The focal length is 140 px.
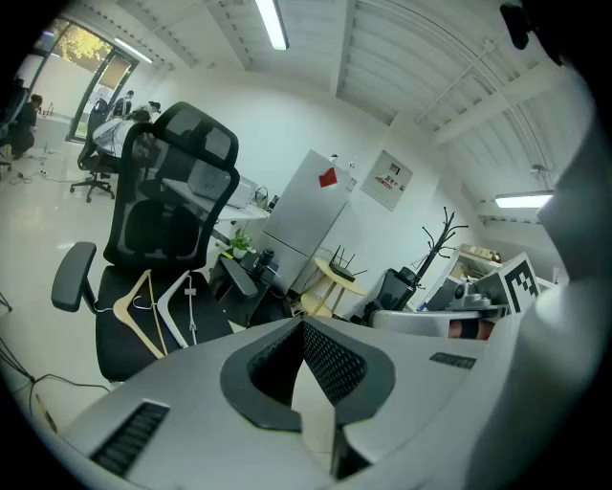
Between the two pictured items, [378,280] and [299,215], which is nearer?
[299,215]

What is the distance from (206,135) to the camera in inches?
16.62

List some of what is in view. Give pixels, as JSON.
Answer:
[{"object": "white hanger", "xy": [179, 304]}, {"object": "black coat rack", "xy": [442, 240]}, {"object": "wooden hanger", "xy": [123, 308]}]

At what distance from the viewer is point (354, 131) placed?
1.59 m

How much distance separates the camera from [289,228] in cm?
127.5

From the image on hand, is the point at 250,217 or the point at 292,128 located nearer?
the point at 250,217

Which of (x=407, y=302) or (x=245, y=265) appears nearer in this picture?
(x=245, y=265)

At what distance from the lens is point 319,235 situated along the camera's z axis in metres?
1.32

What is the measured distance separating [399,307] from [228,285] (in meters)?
1.38

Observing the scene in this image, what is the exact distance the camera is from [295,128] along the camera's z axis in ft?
5.46

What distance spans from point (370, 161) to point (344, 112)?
2.902 ft

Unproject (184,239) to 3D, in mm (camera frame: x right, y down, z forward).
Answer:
(-532, -1, 538)

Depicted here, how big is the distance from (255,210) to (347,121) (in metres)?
1.71

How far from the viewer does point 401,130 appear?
4.490 feet

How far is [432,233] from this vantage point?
5.617 ft

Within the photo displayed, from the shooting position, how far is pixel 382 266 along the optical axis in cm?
166.4

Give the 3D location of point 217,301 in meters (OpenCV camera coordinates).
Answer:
(-0.388, 0.282, 0.569)

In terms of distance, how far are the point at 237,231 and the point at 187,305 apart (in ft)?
1.96
